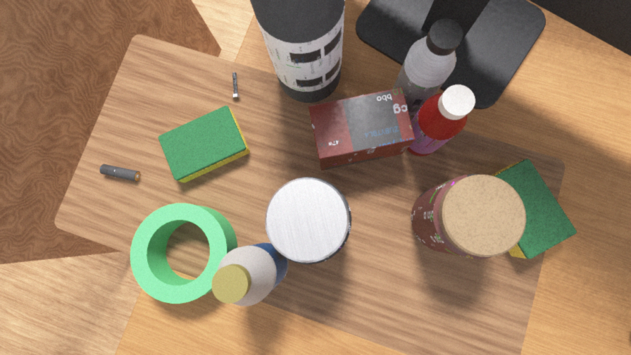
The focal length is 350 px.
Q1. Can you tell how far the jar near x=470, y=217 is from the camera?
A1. 32.4 centimeters or so.

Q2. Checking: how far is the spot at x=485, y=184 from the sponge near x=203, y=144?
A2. It comes to 33.1 centimeters.

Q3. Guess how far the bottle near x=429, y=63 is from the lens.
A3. The camera is 34.4 centimeters from the bottle near x=429, y=63.

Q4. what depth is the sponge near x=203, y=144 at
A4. Maybe 44.8 centimeters.

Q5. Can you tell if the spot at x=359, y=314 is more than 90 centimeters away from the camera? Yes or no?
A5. no

